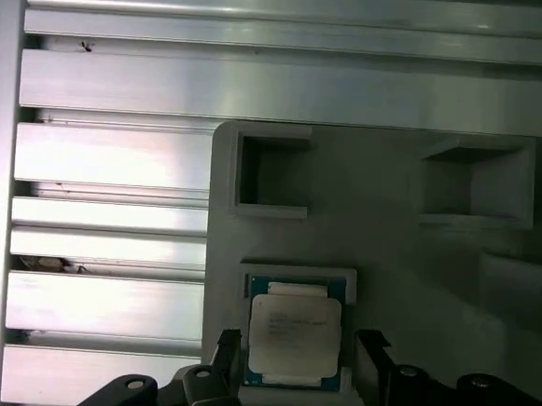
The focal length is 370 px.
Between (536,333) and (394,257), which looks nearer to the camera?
(536,333)

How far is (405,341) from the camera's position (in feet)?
0.610

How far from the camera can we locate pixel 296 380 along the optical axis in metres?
0.174

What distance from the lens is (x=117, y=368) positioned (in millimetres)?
193

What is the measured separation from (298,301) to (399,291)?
5.4cm

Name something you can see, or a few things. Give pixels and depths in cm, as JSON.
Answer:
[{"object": "slatted aluminium tabletop", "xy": [109, 159], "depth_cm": 19.2}, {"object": "light grey plastic fixture", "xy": [388, 224], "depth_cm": 18.5}]

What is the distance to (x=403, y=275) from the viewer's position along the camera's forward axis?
0.608 feet

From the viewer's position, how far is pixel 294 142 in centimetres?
16.2

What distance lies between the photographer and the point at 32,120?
198mm

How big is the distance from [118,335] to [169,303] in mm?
32

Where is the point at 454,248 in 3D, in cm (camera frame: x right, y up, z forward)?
(9.3, -2.3, 18.5)

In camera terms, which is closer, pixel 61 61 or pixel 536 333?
pixel 536 333

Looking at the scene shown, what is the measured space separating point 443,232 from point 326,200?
62mm

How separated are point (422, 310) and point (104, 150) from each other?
7.20 inches

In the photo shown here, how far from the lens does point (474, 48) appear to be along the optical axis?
190 mm

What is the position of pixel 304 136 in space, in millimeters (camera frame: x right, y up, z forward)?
(14, 27, 149)

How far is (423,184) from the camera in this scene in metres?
0.184
